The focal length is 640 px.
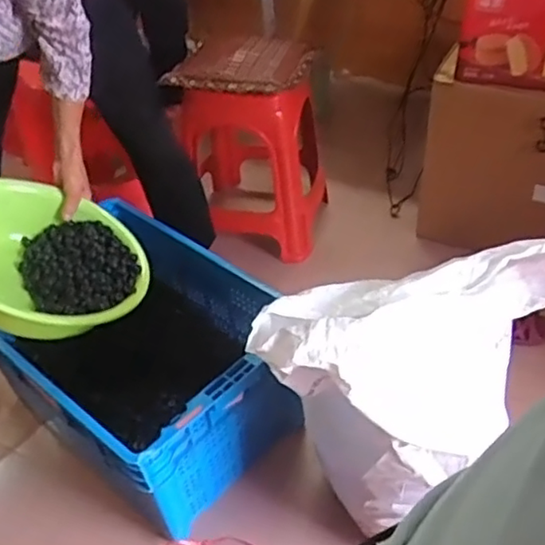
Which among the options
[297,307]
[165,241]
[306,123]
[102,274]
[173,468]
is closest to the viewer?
[297,307]

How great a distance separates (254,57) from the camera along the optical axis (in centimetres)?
152.7

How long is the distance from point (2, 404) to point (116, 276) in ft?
1.541

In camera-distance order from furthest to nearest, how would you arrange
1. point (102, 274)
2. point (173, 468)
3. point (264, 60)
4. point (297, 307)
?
point (264, 60)
point (102, 274)
point (173, 468)
point (297, 307)

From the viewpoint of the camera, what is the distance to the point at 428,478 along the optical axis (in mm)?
866

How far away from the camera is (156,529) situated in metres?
1.125

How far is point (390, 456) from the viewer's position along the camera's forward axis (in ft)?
2.887

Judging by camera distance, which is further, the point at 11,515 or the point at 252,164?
the point at 252,164

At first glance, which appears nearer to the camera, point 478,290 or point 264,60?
point 478,290

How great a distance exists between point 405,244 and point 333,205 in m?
0.227

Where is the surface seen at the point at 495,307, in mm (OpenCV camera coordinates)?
(274, 43, 764)

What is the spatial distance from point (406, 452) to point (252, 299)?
424mm

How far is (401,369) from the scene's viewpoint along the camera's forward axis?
0.755 metres

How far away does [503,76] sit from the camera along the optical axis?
1.385 meters

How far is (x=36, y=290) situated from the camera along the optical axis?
44.27 inches

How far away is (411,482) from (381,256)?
931 mm

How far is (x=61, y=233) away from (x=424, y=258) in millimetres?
965

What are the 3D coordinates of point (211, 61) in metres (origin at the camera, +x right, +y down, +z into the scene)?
(-0.135, -0.473, 1.496)

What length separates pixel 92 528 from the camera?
114.1 cm

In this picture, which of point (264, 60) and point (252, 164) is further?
point (252, 164)

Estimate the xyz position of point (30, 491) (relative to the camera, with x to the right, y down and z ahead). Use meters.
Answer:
(-0.451, 0.410, 1.200)

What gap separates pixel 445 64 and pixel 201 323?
0.818m

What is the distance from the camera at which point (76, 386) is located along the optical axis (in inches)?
46.42
